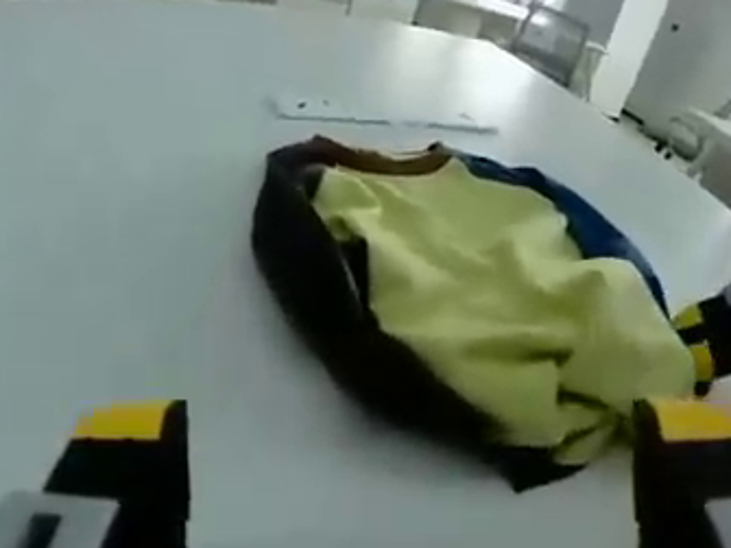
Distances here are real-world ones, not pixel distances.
How far does the point at column 132, row 206 sit from the point at column 544, row 212? No need to be exact. Spell it out. -> three hundred fifty-one millimetres
Can you tell how much farther the camera is from the point at column 544, row 212 than from the point at column 631, row 278? No need to be exact. Spell it out. -> one hundred fifty millimetres
dist the point at column 236, row 267 to the point at column 625, row 60? No need to be exact. Spell it out. -> four thousand six hundred thirty-eight millimetres
